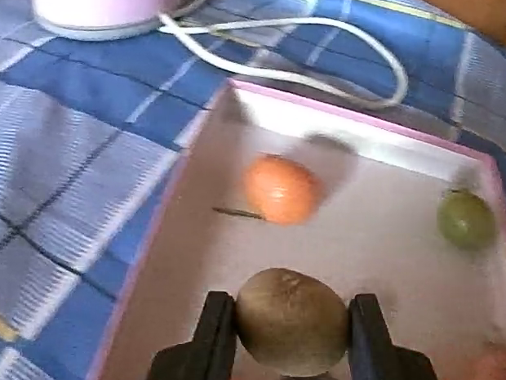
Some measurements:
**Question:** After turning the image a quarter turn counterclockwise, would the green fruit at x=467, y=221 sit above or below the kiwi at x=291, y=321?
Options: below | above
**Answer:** above

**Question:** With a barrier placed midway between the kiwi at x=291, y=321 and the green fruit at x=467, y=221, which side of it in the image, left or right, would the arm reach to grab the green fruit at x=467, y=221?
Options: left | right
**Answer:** right

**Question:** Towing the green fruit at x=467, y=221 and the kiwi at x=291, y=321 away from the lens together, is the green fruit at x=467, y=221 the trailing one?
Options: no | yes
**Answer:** no

